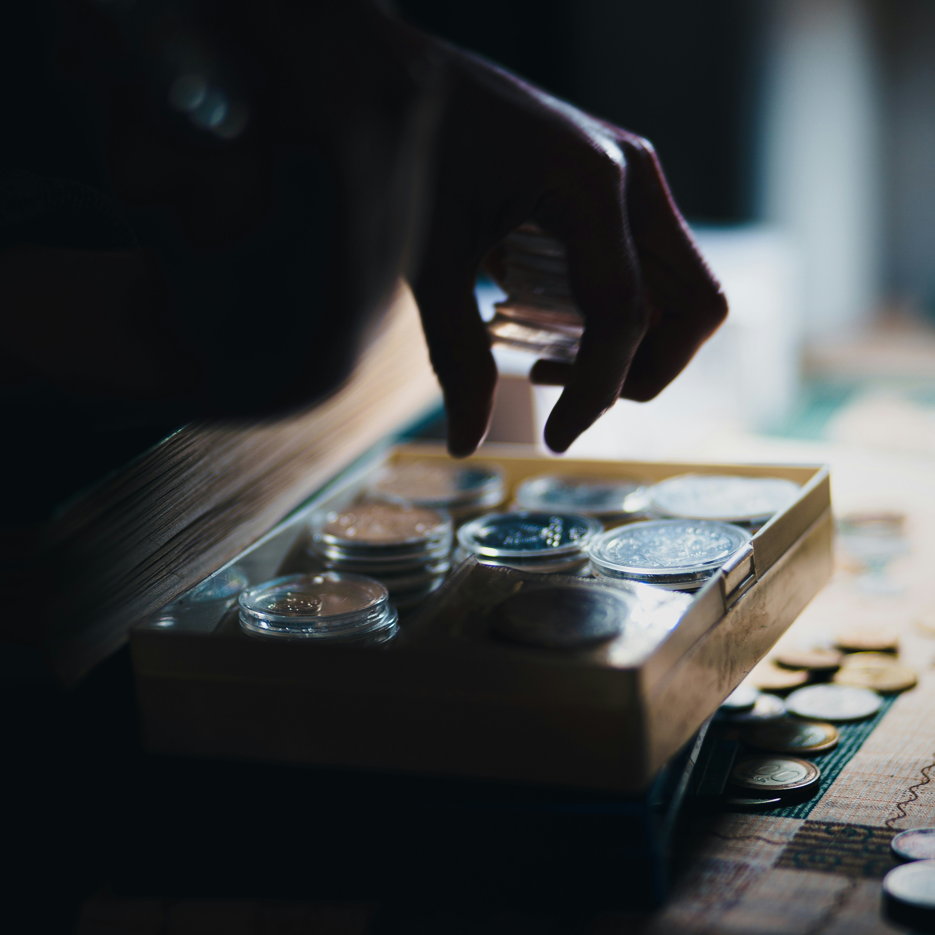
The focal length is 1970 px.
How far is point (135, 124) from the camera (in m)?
0.44
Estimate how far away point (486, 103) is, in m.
0.54
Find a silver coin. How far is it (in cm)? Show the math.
Position in the image: (562, 616)
Edges: (493, 621), (632, 610)
Apparent span = √((632 − 493)² + (621 − 610)²) = 139 px
Actual span ≈ 3.6 cm
Distance from the camera = focal length × actual span ÷ apparent span = 1970 × 3.6 ÷ 139 = 51.0 cm
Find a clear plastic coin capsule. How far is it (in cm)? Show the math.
Position in the image: (667, 552)
Edges: (591, 558), (748, 540)
Apparent span = √((748 − 591)² + (558 − 540)²) = 158 px
Actual span ≈ 4.5 cm
Distance from the camera = focal length × actual span ÷ apparent span = 1970 × 4.5 ÷ 158 = 56.1 cm
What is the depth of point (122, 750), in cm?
54.4
